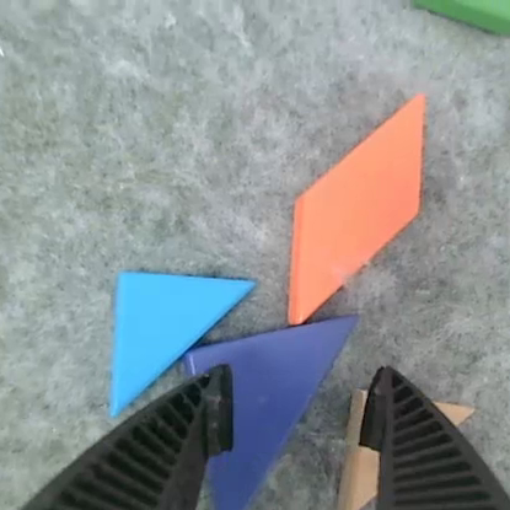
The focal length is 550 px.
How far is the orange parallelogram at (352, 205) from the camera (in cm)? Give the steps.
Physical size ~ 2.6 cm
Endpoints: (323, 174), (387, 242)
Size in the image = sqrt((387 - 323)**2 + (242 - 174)**2) = 93 px
Depth = focal length * physical size / size in the image = 550 * 2.6 / 93 = 15.4 cm
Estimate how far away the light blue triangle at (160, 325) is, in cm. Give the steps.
Physical size ~ 2.5 cm
Endpoints: (116, 277), (185, 351)
Size in the image = sqrt((185 - 116)**2 + (351 - 277)**2) = 101 px
Depth = focal length * physical size / size in the image = 550 * 2.5 / 101 = 13.6 cm
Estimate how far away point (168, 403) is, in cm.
11.2
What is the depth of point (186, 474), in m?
0.100
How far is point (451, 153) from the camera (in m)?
0.170
